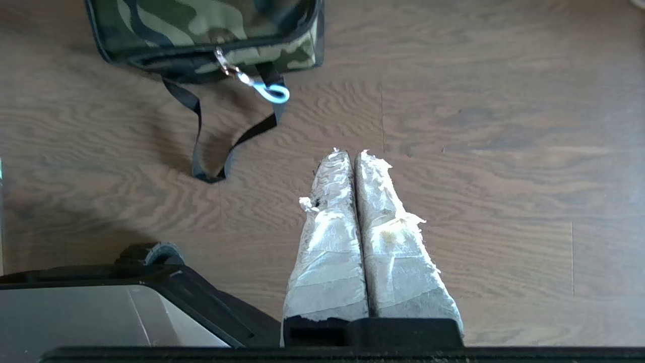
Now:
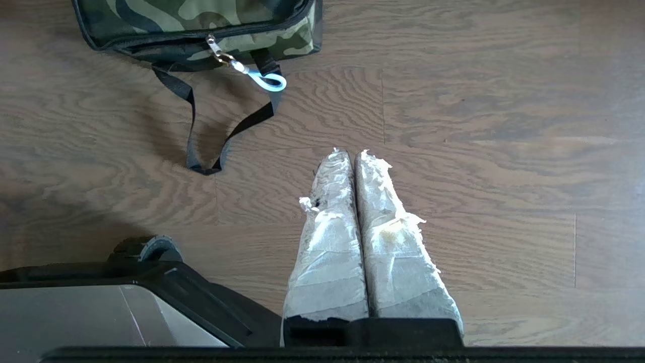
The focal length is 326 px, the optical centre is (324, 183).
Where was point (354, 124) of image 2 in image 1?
[354, 135]
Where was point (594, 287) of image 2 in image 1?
[593, 295]
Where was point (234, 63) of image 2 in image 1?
[240, 75]
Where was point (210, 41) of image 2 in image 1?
[218, 55]
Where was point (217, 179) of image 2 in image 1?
[222, 187]
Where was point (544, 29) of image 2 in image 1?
[536, 44]
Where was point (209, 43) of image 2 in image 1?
[217, 56]
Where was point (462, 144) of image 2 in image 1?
[460, 154]
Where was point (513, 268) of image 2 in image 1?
[512, 276]
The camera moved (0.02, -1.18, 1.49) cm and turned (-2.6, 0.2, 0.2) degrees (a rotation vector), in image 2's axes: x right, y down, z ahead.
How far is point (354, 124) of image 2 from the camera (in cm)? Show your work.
Match in image 1: (354, 135)
Lens distortion: small
Without the rotation = (354, 135) rotated by (2.6, -0.2, -0.2) degrees = (353, 120)
Parallax in y = 120 - 124 = -4 px, too small to triangulate
Estimated depth: about 56.0 cm
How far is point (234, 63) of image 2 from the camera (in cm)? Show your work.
Match in image 1: (240, 75)
Lens distortion: small
Without the rotation = (240, 75) rotated by (2.6, -0.2, -0.2) degrees = (237, 59)
Parallax in y = 59 - 63 = -4 px, too small to triangulate
Estimated depth: about 44.8 cm
